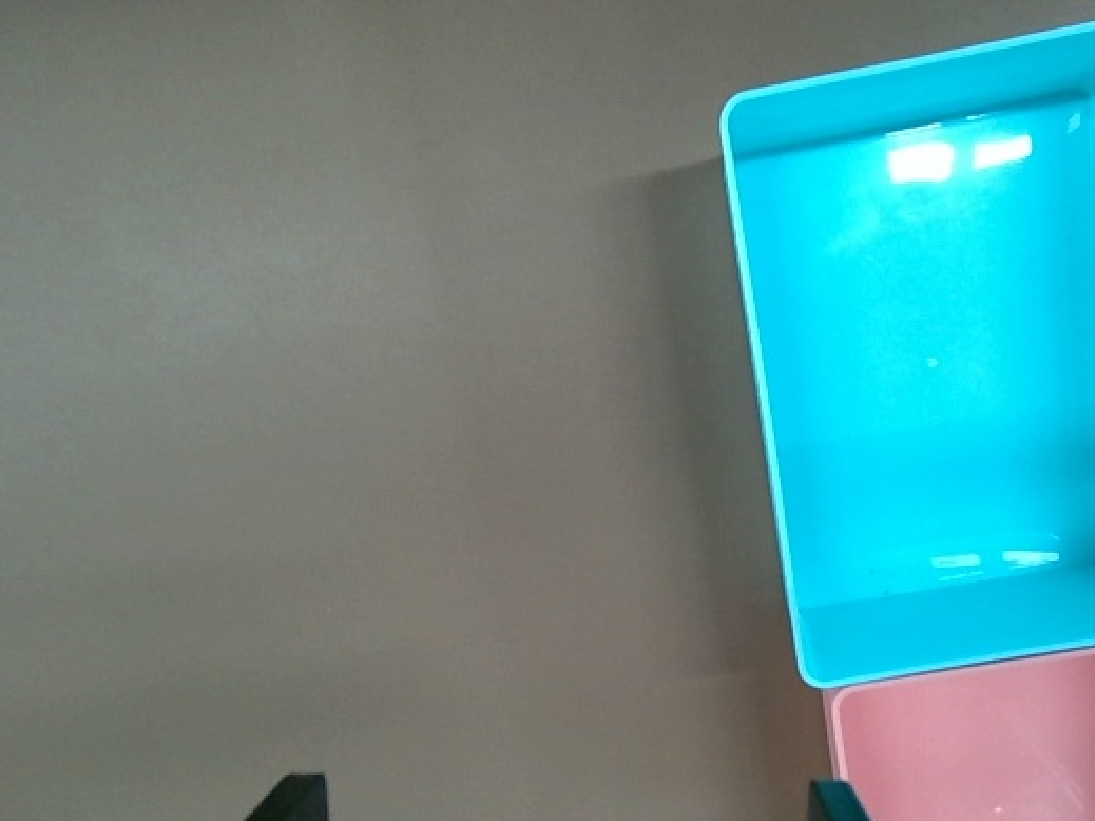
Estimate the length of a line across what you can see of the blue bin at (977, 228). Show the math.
Physical span ≈ 31.7 cm
Edge pixels: (964, 49), (1051, 651)
Span in the image = √((1051 - 964)² + (651 - 49)²) = 608 px
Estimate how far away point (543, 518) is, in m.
0.545
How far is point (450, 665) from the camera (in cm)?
56.8
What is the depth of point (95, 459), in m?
0.545
